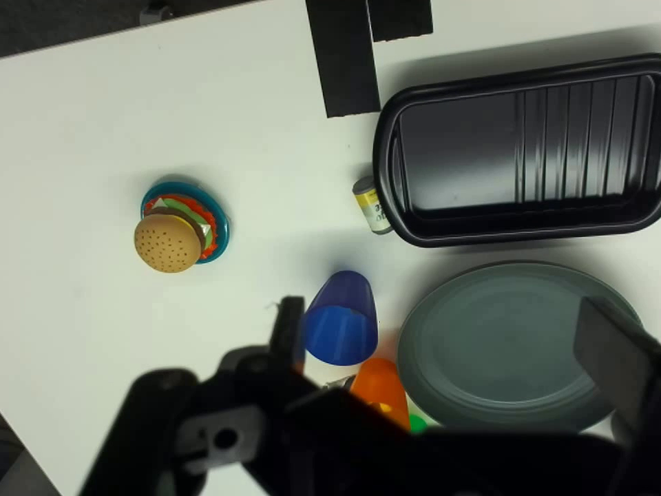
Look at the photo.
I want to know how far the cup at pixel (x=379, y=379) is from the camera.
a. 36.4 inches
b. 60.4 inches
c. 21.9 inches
c
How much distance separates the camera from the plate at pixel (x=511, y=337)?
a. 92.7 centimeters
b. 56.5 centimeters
b
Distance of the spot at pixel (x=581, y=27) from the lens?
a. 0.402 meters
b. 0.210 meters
a
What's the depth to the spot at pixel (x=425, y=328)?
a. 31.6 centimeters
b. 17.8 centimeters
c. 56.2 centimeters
c
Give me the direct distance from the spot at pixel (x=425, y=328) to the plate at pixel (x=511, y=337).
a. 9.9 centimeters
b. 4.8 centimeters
a
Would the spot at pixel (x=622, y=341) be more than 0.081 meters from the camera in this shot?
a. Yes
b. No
a
